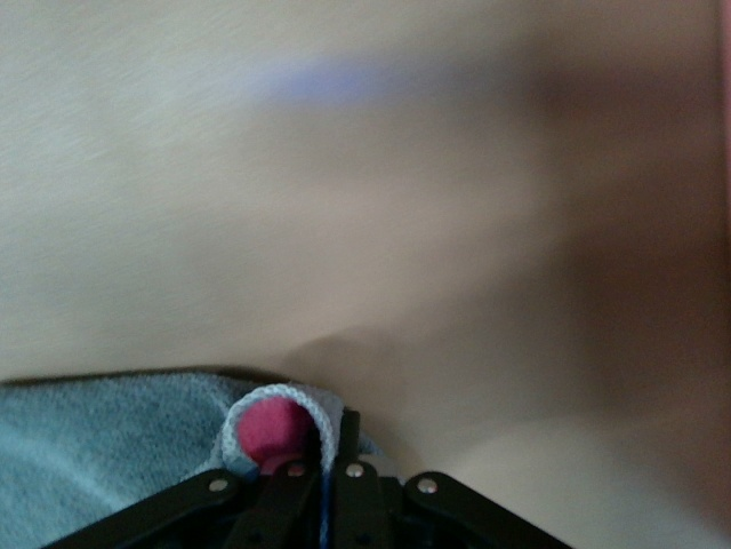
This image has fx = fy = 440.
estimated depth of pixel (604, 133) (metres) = 0.13
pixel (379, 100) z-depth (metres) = 0.13
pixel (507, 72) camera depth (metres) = 0.12
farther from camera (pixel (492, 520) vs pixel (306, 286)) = pixel (306, 286)
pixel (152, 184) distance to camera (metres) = 0.13
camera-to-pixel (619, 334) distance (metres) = 0.16
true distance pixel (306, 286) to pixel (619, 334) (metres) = 0.11
